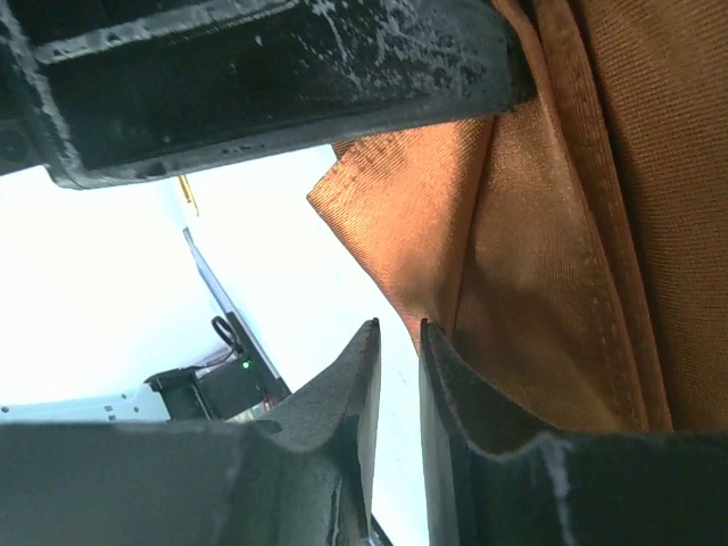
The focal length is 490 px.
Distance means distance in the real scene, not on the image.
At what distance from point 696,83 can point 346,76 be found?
0.163ft

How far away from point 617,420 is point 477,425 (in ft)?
0.149

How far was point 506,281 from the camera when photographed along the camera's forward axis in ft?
0.380

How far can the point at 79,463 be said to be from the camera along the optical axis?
0.109ft

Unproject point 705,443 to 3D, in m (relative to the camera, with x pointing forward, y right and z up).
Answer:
(0.031, 0.023, -0.011)

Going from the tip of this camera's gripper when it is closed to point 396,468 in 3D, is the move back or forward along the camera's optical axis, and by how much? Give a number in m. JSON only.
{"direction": "forward", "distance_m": 0.132}

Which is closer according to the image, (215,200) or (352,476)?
(352,476)

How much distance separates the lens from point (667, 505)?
2.9 cm

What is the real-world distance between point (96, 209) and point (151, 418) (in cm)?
35.8

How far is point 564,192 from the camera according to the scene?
0.286 ft

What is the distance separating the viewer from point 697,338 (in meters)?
0.077

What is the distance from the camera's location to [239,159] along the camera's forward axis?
0.088 m

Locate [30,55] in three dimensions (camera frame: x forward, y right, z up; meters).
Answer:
(0.084, -0.054, 0.035)

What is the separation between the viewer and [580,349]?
0.102 m

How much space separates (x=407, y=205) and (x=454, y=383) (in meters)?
0.049

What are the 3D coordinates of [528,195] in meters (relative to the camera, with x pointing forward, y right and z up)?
(0.097, 0.033, 0.016)

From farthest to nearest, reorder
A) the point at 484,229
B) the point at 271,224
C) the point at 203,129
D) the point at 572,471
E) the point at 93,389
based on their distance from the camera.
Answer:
the point at 93,389, the point at 271,224, the point at 484,229, the point at 203,129, the point at 572,471

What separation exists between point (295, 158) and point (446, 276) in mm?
111

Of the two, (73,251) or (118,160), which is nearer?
(118,160)

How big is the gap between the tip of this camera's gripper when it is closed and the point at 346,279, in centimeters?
7.6

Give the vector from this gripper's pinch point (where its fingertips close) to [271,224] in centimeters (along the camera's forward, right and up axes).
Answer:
(15.2, -6.6, 4.6)

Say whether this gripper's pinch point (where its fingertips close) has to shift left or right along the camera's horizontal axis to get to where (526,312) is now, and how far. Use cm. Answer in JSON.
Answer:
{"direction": "right", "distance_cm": 2.8}

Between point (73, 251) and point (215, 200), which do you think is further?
point (73, 251)

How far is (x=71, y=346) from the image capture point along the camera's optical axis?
2.693ft

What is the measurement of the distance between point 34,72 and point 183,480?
82 millimetres

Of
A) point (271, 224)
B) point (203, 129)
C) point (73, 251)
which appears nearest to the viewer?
point (203, 129)

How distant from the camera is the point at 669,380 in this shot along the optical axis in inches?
3.38
